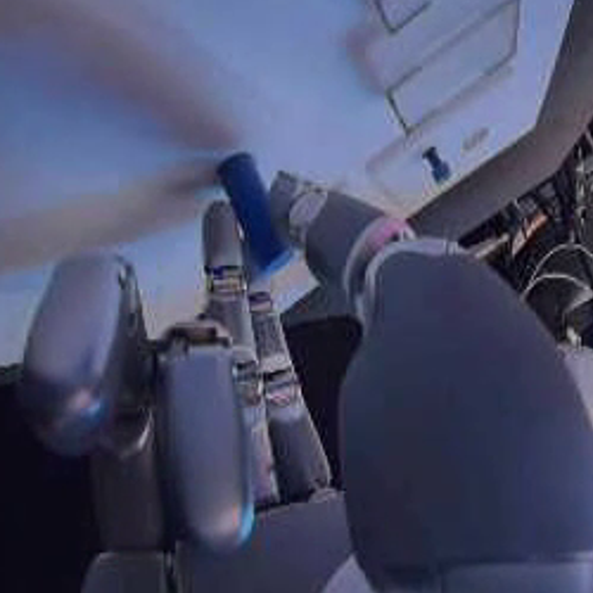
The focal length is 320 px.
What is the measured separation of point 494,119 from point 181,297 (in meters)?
0.274

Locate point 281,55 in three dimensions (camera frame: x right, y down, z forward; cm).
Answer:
(-0.7, -7.1, 10.6)

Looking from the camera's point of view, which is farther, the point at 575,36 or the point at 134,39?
the point at 575,36

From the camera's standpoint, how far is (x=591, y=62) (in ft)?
0.622

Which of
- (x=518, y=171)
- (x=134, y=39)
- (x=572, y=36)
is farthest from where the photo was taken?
(x=518, y=171)

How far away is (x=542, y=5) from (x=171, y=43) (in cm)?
18.7

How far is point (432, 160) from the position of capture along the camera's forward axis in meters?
0.205

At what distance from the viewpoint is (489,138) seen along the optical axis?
0.243 m

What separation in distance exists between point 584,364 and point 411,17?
40.2 cm

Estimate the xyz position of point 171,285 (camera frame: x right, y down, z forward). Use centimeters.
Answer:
(-8.8, -0.6, 21.8)

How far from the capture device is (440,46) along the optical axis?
0.108m

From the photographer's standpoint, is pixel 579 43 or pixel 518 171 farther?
pixel 518 171

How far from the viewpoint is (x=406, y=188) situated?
0.261 metres

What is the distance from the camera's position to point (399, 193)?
26.2 centimetres

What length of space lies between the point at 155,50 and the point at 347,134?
0.109 metres

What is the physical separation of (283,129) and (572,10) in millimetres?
201

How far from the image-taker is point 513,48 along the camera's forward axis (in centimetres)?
11.5

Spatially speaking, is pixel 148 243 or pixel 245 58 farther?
pixel 148 243

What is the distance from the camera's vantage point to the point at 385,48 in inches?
4.27

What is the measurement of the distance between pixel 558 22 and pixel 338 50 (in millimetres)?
160

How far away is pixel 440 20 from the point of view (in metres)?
0.097

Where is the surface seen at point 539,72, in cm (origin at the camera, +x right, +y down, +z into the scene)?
(18.0, -14.2, 17.6)

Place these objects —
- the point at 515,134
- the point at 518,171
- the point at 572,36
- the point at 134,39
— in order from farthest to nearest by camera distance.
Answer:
the point at 518,171 > the point at 515,134 > the point at 572,36 > the point at 134,39
